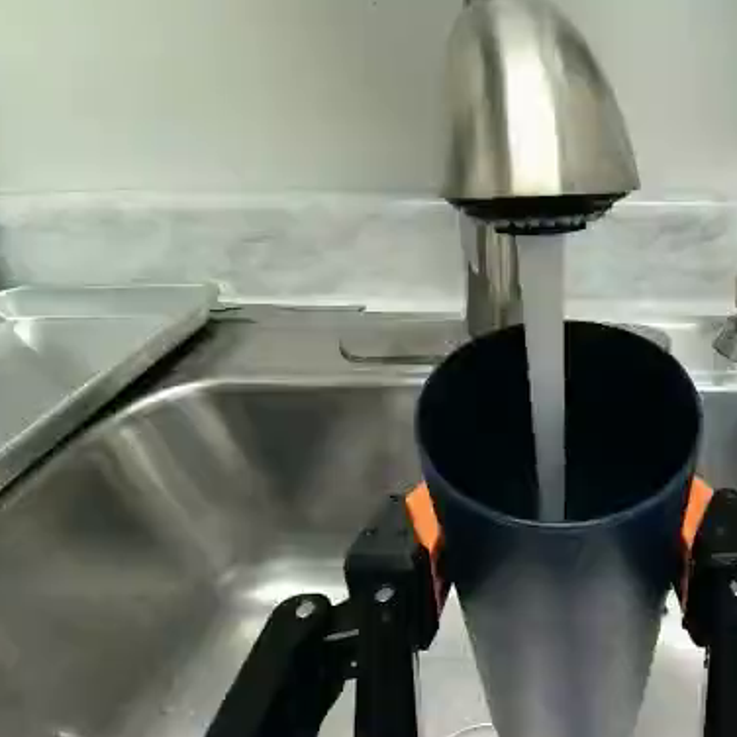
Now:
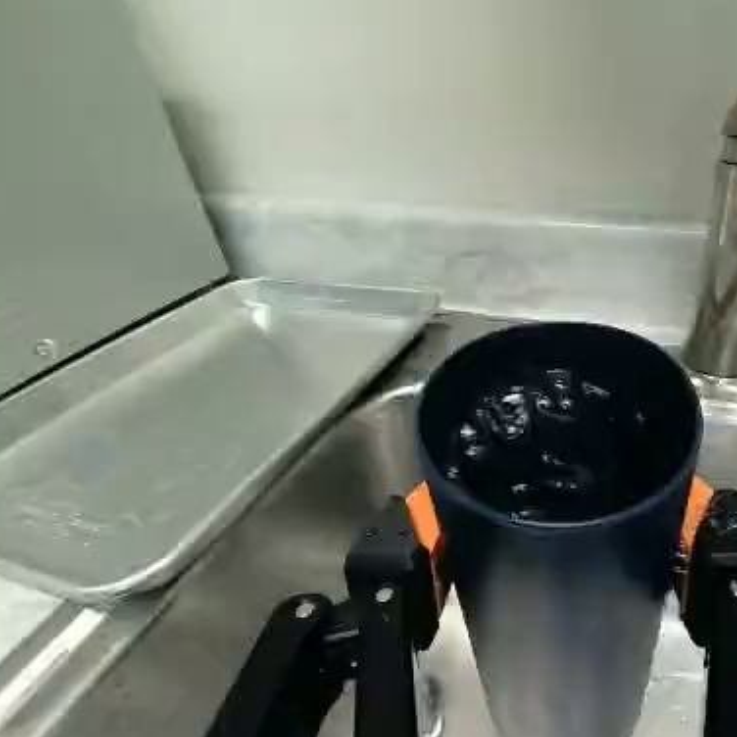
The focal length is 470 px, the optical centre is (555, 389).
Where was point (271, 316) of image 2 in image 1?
[36, 329]
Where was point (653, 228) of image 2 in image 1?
[434, 200]
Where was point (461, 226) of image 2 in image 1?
[234, 211]
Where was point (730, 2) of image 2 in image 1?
out of view
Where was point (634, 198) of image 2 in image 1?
[413, 172]
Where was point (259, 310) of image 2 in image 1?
[21, 324]
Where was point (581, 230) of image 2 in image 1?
[361, 207]
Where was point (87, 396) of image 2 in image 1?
out of view
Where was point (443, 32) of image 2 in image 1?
[171, 4]
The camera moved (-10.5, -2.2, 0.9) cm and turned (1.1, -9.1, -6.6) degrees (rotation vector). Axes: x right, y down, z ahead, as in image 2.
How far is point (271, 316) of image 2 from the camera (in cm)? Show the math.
Same point in image 1: (36, 329)
Lens distortion: too large to triangulate
Depth ≈ 49.2 cm
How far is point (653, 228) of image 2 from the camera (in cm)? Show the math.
Same point in image 1: (434, 200)
Lens distortion: small
Without the rotation = (434, 200) rotated by (-1.1, 9.1, 6.6) degrees = (533, 207)
Parallax in x = 533 − 653 = -120 px
Pixels from centre = 533 − 555 = -22 px
Depth = (focal length × move right − pixels from centre × move ahead) ÷ parallax = (470 × (-10.5) − (-22) × 0.9) ÷ (-120) = (-4935 − (-19.8)) ÷ (-120) = -4915.2 ÷ (-120) = 41.0 cm
